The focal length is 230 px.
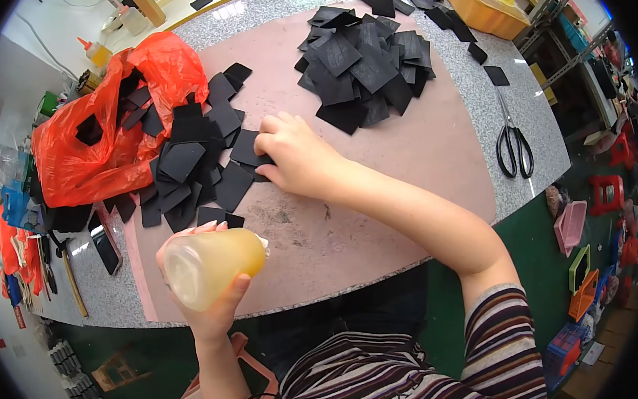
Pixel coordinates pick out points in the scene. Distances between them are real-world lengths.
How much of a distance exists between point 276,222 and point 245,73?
267mm

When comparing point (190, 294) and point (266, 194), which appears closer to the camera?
point (190, 294)

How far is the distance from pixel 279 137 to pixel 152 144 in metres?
0.247

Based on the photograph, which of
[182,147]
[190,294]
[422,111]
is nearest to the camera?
[190,294]

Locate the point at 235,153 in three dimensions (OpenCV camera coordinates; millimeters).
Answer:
(-127, -70, 327)

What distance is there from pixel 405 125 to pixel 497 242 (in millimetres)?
224

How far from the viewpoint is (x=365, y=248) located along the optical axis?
0.317 metres

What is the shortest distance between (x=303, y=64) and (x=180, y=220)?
0.331 meters

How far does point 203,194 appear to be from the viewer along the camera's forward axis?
0.323 metres

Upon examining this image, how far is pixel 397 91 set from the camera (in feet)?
1.026

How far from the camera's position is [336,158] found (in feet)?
0.846

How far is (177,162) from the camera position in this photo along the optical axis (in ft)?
0.974

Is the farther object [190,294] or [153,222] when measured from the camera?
[153,222]

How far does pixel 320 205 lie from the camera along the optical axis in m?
0.325

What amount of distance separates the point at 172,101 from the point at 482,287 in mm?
520

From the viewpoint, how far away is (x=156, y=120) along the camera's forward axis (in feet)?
1.021

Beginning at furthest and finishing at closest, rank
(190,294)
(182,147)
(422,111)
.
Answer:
(422,111) > (182,147) > (190,294)

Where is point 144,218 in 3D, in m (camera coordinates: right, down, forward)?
(-0.317, 0.036, 0.323)

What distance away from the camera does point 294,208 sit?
325 mm

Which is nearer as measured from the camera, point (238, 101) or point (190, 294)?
point (190, 294)

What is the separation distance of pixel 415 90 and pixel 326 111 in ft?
0.529

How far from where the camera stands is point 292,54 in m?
0.348

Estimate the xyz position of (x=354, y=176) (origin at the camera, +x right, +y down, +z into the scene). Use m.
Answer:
(0.039, -0.025, 0.246)
